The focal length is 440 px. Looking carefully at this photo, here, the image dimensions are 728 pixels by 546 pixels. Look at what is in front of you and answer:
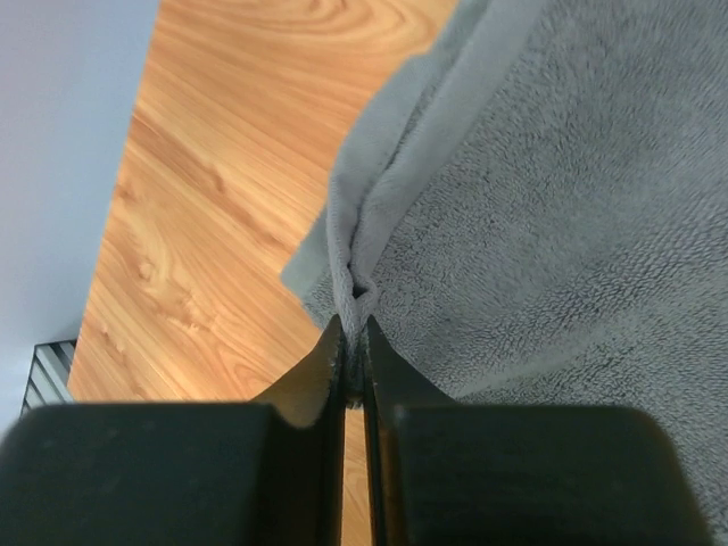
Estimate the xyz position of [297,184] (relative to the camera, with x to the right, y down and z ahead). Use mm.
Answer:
(-33, -46, 236)

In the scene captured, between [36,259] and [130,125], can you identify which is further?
[36,259]

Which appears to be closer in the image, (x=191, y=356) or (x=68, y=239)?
(x=191, y=356)

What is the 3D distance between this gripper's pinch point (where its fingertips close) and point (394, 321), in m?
0.037

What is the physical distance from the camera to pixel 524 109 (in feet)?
0.522

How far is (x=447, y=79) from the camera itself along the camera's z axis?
16.9cm

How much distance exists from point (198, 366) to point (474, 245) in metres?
0.208

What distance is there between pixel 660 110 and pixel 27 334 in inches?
20.29

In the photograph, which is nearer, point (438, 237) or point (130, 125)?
point (438, 237)

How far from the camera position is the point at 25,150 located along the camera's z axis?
33.1 cm

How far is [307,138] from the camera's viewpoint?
231mm

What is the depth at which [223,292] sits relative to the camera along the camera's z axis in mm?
274

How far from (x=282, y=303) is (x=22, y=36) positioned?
259 mm

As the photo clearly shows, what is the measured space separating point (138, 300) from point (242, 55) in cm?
19.4

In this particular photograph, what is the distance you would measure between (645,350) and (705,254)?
0.115 ft

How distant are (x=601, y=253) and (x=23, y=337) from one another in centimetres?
49.2

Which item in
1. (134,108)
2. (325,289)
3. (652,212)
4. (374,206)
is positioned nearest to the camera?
(652,212)

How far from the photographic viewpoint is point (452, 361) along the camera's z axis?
6.89 inches

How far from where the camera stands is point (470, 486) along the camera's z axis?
31mm

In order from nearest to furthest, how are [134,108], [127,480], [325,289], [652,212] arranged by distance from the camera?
[127,480] < [652,212] < [325,289] < [134,108]

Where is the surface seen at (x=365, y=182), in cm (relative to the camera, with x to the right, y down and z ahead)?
(0.3, -3.5, 17.3)

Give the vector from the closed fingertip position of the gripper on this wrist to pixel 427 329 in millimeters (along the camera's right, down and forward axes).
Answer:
(29, 3, 31)

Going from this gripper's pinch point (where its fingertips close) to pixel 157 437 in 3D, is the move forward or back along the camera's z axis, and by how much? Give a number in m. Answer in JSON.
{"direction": "back", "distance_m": 0.116}

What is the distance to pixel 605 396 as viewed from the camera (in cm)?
15.0

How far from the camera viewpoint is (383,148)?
175 mm

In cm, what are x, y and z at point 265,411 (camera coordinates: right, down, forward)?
(-0.8, 1.1, 3.5)

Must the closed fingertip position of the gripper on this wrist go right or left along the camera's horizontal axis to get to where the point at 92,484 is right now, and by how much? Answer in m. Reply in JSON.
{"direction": "left", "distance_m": 0.018}
